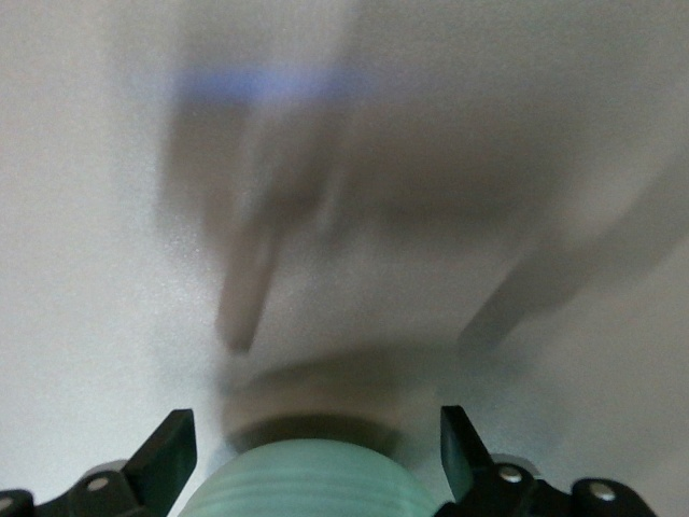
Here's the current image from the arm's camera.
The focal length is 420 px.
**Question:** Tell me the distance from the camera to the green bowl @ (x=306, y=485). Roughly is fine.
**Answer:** 0.16 m.

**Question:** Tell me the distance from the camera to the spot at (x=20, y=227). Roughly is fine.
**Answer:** 0.13 m.

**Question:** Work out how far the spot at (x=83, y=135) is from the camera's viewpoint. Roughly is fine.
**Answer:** 0.11 m.

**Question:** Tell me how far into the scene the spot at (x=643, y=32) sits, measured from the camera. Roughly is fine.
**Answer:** 0.09 m.

